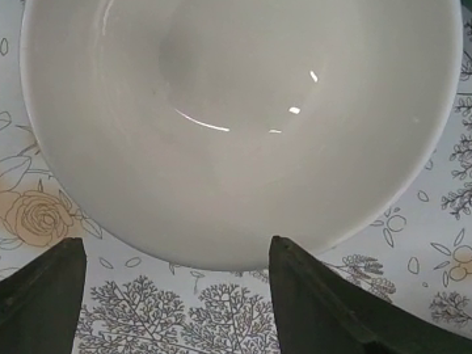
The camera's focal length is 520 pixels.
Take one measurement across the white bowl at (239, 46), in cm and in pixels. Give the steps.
True size: about 11.7 cm
Edges: (21, 66), (460, 66)
Apparent size = 460 - 21 = 439 px
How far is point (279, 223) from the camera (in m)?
0.160
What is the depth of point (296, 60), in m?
0.193
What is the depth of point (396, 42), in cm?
14.8
